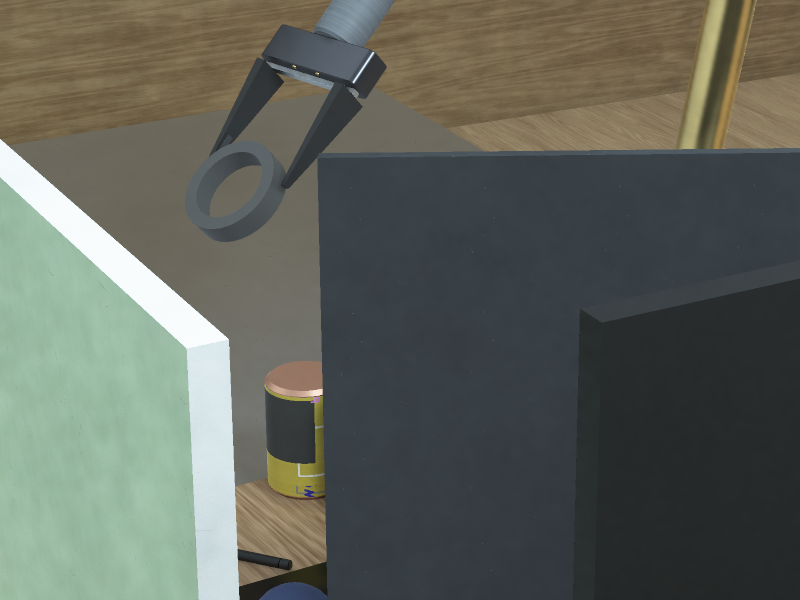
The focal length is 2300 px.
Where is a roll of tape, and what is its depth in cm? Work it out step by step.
Location: (253, 209)
Opposite edges: (199, 228), (272, 154)
Span in pixels = sqrt((272 - 199)^2 + (228 - 154)^2) = 104 px
Actual span ≈ 10.1 cm
Depth = focal length * actual span / span in pixels = 2300 * 10.1 / 104 = 223.4 cm
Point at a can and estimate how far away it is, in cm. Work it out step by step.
Location: (295, 430)
Opposite edges: (293, 362), (296, 498)
Span in pixels = sqrt((296 - 293)^2 + (498 - 362)^2) = 136 px
Actual span ≈ 12.4 cm
Depth = focal length * actual span / span in pixels = 2300 * 12.4 / 136 = 209.7 cm
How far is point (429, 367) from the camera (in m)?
1.645
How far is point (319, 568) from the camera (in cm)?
196.7
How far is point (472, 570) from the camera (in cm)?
170.9
